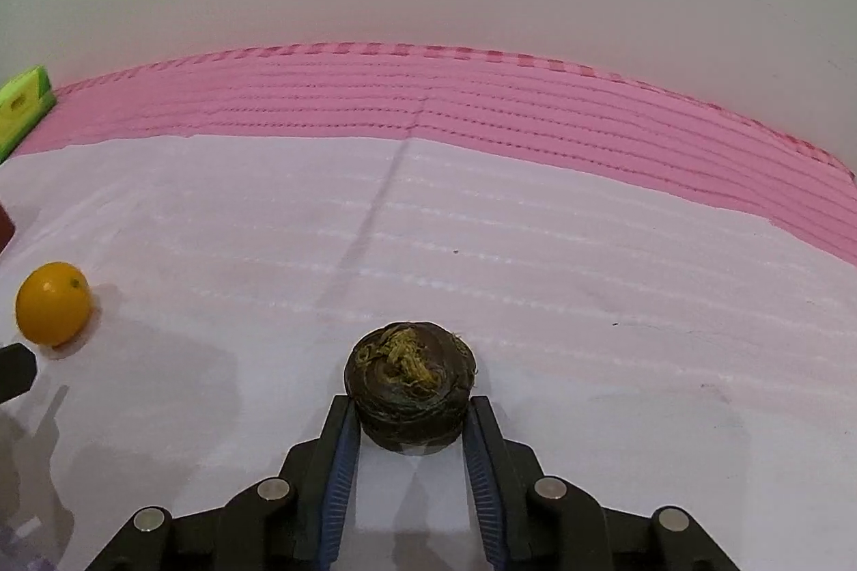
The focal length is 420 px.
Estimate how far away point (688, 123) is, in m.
0.25
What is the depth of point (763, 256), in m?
0.18
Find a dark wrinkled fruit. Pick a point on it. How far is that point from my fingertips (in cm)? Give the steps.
Where the fingertips would meet: pixel (414, 418), depth ≈ 12.9 cm
Dark wrinkled fruit: pixel (410, 373), depth ≈ 11.1 cm
Forward = object depth - fingertip depth = 11.1 - 12.9 = -1.8 cm
Right of the fingertips ≈ -0.1 cm
Down from the fingertips ≈ -1.8 cm
Straight-line distance = √(forward² + right² + down²) = √((-1.8)² + (-0.1)² + (-1.8)²) = 2.5 cm
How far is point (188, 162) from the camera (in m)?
0.22
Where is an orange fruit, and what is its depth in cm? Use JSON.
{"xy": [54, 302], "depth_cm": 12.8}
